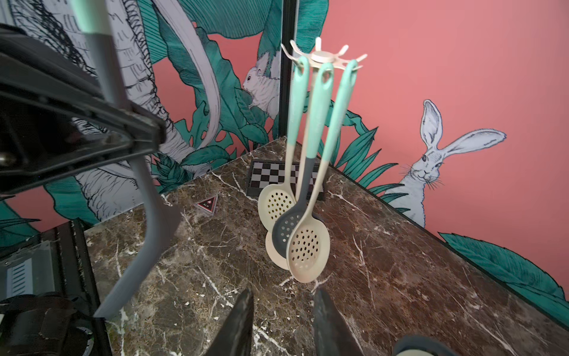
In this photo, of pixel (x=205, y=57) and pixel (x=123, y=261), the more distant one is pixel (x=205, y=57).
Pixel (x=123, y=261) and pixel (x=263, y=52) sit about 26.3 in from each other.
Measured from the camera, pixel (x=339, y=276) is 18.3 in away.
Measured from the camera, the closer of pixel (x=464, y=194) and pixel (x=263, y=52) is pixel (x=464, y=194).
Pixel (x=211, y=162) sits 28.8 in from the camera.
Relative to the camera, pixel (x=383, y=253) sits at a depth of 20.2 in.
The actual distance between pixel (x=205, y=57) and pixel (x=383, y=253) is close to 26.4 in.
